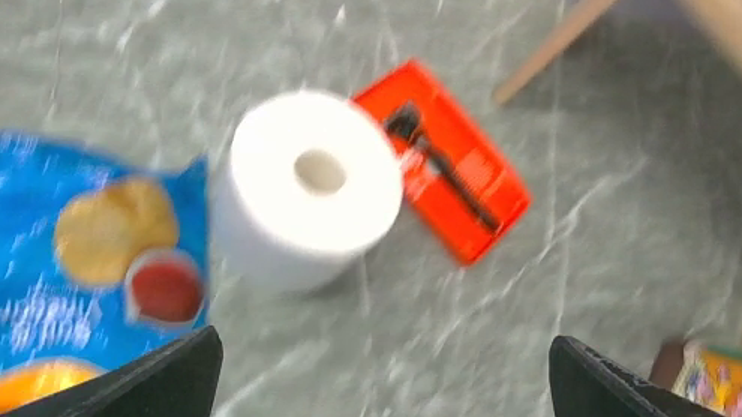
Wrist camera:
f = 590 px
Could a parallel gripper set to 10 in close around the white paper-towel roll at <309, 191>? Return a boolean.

True

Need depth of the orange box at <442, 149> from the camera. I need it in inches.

Approximately 20.7 in.

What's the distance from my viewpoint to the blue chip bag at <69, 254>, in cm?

Approximately 35.1 cm.

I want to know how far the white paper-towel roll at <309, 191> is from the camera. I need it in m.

Approximately 0.363 m.

